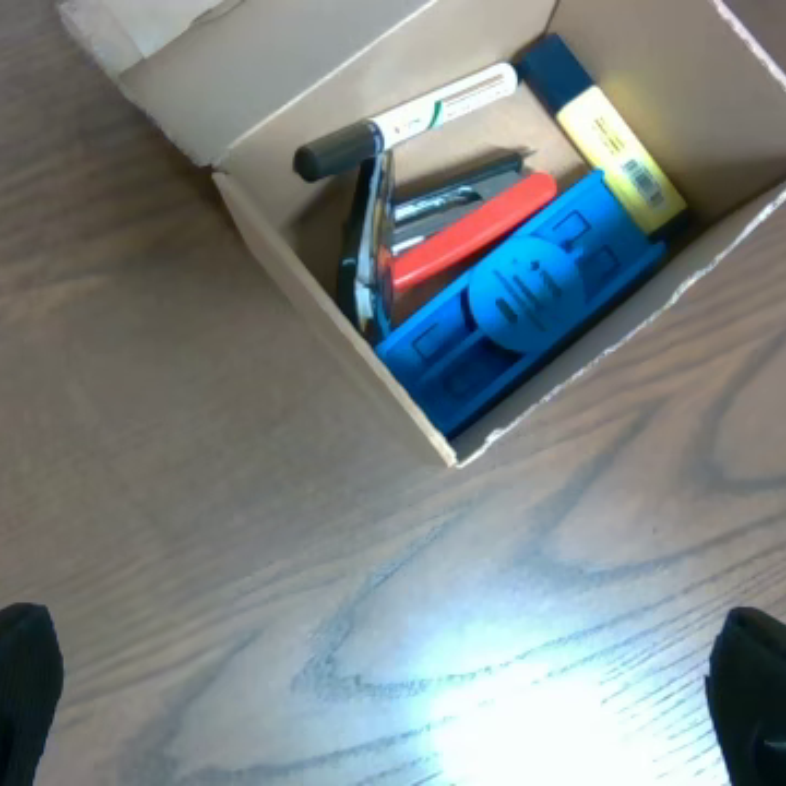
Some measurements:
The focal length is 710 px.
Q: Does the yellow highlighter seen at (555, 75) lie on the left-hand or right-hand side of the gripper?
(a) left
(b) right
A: b
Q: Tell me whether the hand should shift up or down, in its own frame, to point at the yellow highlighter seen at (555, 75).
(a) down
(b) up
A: b
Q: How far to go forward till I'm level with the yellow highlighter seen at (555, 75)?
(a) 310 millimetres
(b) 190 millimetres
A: a
